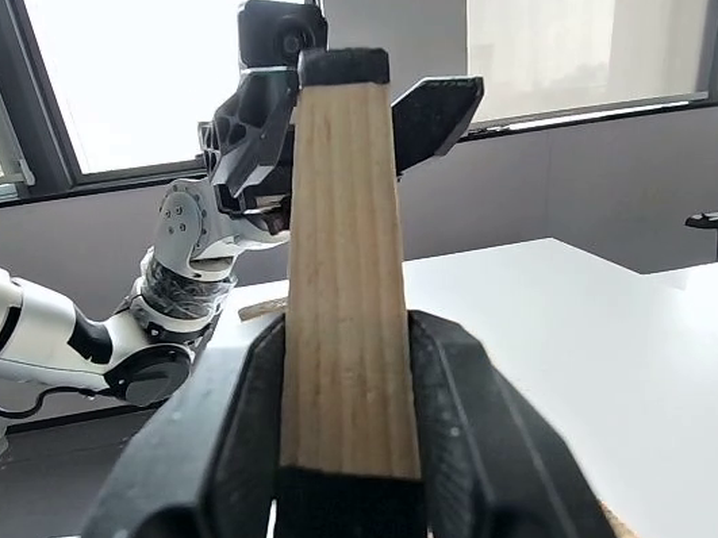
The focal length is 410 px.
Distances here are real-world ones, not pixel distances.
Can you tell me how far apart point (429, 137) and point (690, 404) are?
0.442 meters

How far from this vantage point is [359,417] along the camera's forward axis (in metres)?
0.088

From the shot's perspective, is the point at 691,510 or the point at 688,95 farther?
the point at 688,95

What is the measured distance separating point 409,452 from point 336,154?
0.080m

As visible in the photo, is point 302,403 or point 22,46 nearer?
point 302,403

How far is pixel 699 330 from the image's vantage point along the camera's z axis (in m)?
0.531

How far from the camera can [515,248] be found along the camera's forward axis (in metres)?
0.926

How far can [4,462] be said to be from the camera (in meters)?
1.450

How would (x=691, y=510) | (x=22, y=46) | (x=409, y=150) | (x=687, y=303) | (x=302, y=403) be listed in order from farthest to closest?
1. (x=22, y=46)
2. (x=687, y=303)
3. (x=691, y=510)
4. (x=409, y=150)
5. (x=302, y=403)

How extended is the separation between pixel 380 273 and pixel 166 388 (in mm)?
332

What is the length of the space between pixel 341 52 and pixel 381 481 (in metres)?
0.119

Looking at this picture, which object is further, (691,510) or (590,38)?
(590,38)

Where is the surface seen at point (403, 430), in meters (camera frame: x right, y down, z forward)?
(0.010, 0.035, 0.087)

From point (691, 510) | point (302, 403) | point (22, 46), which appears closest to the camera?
point (302, 403)

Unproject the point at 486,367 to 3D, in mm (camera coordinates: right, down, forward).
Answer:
(22, 17, 70)

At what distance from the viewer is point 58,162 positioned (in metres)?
1.358

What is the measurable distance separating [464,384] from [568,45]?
1.668m

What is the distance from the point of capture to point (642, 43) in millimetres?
1424

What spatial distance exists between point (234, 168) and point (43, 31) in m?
1.561

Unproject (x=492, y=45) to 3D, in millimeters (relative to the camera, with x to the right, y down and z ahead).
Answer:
(430, -714, 1367)

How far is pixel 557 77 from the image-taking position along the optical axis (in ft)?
4.675

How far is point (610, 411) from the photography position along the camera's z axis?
16.48 inches

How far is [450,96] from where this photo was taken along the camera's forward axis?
0.157 metres
